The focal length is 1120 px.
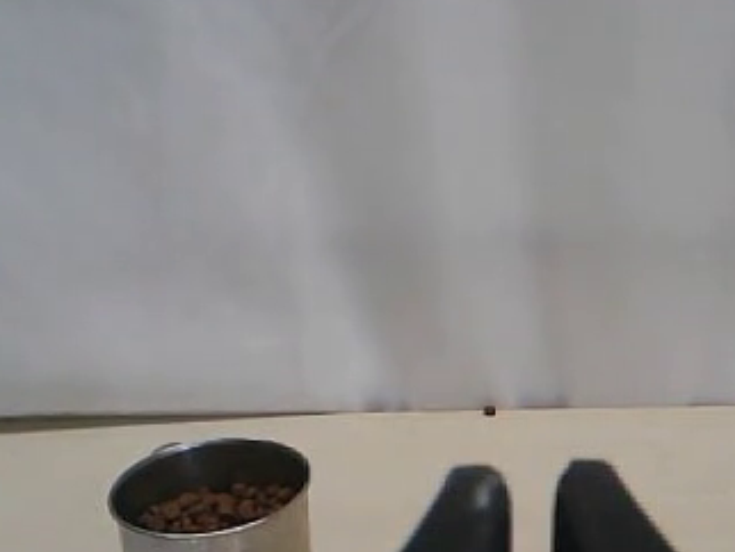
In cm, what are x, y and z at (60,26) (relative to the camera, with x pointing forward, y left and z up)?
(67.5, 17.4, 14.3)

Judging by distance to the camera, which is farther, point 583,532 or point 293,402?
point 293,402

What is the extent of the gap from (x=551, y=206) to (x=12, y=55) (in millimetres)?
326

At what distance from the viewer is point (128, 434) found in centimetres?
72.3

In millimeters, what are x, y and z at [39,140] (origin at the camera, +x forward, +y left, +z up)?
(696, 191, 80)

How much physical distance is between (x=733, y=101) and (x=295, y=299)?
0.969ft

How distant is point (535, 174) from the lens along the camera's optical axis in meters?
0.68

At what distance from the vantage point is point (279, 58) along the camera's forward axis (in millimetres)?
672

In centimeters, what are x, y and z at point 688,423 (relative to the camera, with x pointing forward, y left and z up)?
(68.5, -20.0, -9.2)

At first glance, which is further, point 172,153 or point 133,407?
point 133,407

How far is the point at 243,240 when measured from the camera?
2.325 feet

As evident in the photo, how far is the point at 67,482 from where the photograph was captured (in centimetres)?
66.7

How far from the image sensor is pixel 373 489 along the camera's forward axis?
0.63m

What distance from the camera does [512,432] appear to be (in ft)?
2.27

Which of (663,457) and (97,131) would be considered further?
(97,131)

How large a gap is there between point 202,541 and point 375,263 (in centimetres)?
29.5

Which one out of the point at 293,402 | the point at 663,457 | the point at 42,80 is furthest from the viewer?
the point at 293,402

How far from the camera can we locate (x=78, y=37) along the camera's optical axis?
67.7 cm

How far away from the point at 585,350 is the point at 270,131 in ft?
0.79

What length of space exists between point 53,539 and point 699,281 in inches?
15.80

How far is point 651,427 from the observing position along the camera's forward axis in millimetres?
685

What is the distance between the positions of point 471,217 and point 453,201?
0.01m

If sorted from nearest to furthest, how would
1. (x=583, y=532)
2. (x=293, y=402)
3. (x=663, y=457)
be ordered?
1. (x=583, y=532)
2. (x=663, y=457)
3. (x=293, y=402)
